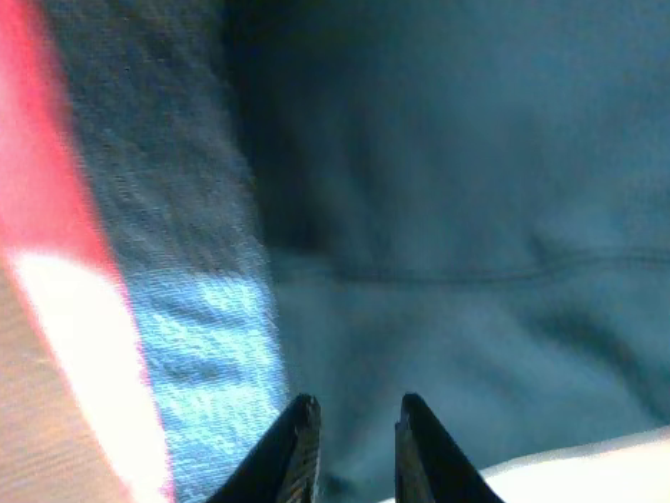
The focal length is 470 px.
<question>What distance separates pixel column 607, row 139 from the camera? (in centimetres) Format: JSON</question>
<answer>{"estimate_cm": 13.3}</answer>
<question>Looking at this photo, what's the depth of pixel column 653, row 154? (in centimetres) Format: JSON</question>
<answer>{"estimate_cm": 13.7}</answer>
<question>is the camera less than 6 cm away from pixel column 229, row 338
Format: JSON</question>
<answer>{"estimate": false}</answer>
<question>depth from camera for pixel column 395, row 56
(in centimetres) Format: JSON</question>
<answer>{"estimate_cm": 11.6}</answer>
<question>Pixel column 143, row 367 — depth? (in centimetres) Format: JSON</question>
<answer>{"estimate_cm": 13.1}</answer>
